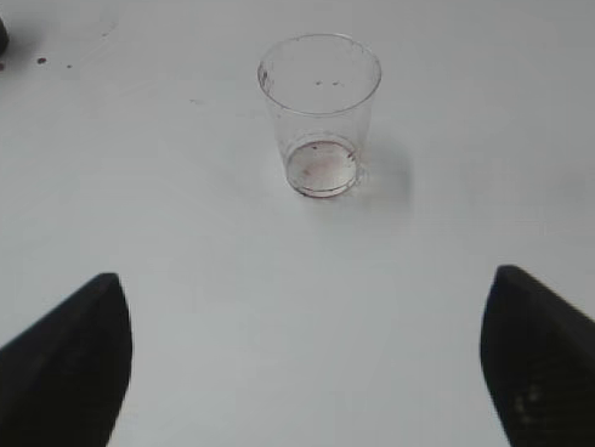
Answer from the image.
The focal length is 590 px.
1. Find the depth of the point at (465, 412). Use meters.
Depth: 0.318 m.
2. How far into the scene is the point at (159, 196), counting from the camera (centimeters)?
Around 40.7 cm.
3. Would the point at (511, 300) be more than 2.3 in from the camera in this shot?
Yes
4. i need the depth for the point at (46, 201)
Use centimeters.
Roughly 40.9 cm.
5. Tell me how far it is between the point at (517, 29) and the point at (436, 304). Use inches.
Around 10.4 in, point to point.
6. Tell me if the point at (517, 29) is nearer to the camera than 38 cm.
No
